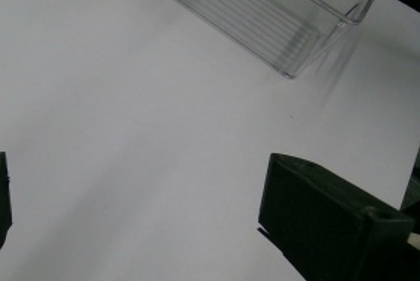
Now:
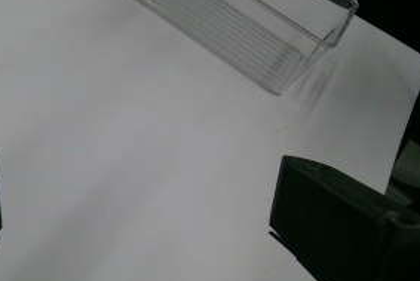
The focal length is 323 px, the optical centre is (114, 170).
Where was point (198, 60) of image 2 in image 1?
[206, 40]
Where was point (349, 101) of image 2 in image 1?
[370, 83]
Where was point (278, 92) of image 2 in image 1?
[293, 75]
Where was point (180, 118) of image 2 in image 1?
[187, 104]
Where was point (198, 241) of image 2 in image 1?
[206, 238]
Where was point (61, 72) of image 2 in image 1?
[58, 55]
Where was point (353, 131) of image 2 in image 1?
[375, 116]
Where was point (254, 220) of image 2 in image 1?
hidden
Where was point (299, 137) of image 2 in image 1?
[315, 123]
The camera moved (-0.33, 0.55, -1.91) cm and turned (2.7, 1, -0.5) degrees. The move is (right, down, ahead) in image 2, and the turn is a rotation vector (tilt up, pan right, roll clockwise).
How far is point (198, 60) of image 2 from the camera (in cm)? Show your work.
Same point in image 1: (206, 40)
Lens distortion: small
With the camera's turn undone = (206, 40) rotated by (-2.7, -1, 0.5) degrees = (199, 59)
Parallax in x = 199 - 198 = 1 px, too small to triangulate
Depth by eye ~ 35.0 cm
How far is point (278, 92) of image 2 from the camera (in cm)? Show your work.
Same point in image 1: (293, 75)
Lens distortion: small
With the camera's turn undone = (293, 75) rotated by (-2.7, -1, 0.5) degrees = (284, 94)
Parallax in x = 284 - 278 = 6 px, too small to triangulate
Depth by eye ~ 35.0 cm
